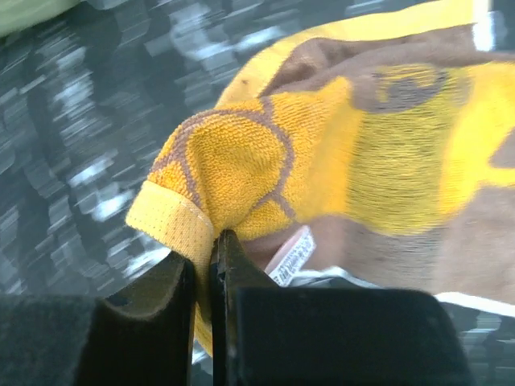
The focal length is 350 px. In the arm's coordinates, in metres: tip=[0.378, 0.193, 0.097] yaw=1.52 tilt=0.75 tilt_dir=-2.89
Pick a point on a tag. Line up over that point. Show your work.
Tag: pixel (291, 256)
Spot straight below the gripper: (246, 202)
Offset right in the image ≈ 0.035 m
Offset up in the image ≈ -0.004 m
Image right, in the arm's axes = (cos(yaw), sin(yaw)) = (cos(1.52), sin(1.52)) = (0.051, 0.999)
Image up, in the arm's axes = (-sin(yaw), cos(yaw)) = (-0.999, 0.051)
Move = offset right × image right + offset up × image up = 0.035 × (0.051, 0.999) + (-0.004) × (-0.999, 0.051) = (0.006, 0.035) m
Target = tip + move = (0.378, 0.193) + (0.006, 0.035) = (0.384, 0.228) m
Distance to move = √(0.006² + 0.035²) = 0.036 m
Already lined up (within 0.02 m)? 0.036 ≥ 0.02, so no
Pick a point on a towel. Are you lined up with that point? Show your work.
Towel: pixel (379, 137)
Spot straight below the gripper: (246, 202)
Offset right in the image ≈ 0.069 m
Offset up in the image ≈ 0.043 m
Image right, in the arm's axes = (cos(yaw), sin(yaw)) = (cos(1.52), sin(1.52)) = (0.051, 0.999)
Image up, in the arm's axes = (-sin(yaw), cos(yaw)) = (-0.999, 0.051)
Move = offset right × image right + offset up × image up = 0.069 × (0.051, 0.999) + 0.043 × (-0.999, 0.051) = (-0.039, 0.071) m
Target = tip + move = (0.378, 0.193) + (-0.039, 0.071) = (0.339, 0.264) m
Distance to move = √((-0.039)² + 0.071²) = 0.081 m
Lined up (within 0.02 m)? 0.081 ≥ 0.02, so no
